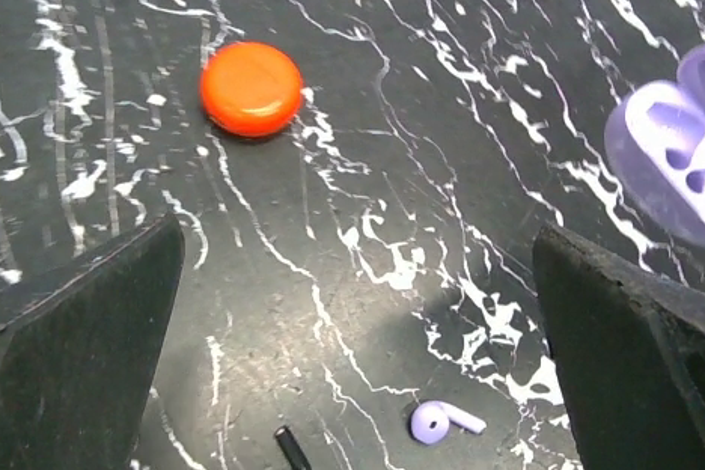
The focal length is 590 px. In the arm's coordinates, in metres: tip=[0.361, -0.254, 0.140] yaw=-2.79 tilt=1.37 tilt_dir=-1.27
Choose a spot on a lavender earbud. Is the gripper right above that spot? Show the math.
Lavender earbud: at (430, 421)
Spot straight below the gripper: (288, 336)
Gap right in the image ~ 0.059 m
Gap up in the image ~ -0.033 m
Image right, in the arm's axes = (cos(yaw), sin(yaw)) = (cos(-2.79), sin(-2.79)) = (-0.939, -0.344)
Image up, in the arm's axes = (-sin(yaw), cos(yaw)) = (0.344, -0.939)
Move = gap right * image right + gap up * image up = 0.059 * (-0.939, -0.344) + (-0.033) * (0.344, -0.939) = (-0.067, 0.011) m
Target = tip + move = (0.361, -0.254) + (-0.067, 0.011) = (0.294, -0.243) m
Distance to move = sqrt((-0.067)**2 + 0.011**2) = 0.068 m
Lined up (within 0.02 m)? 0.068 >= 0.02, so no
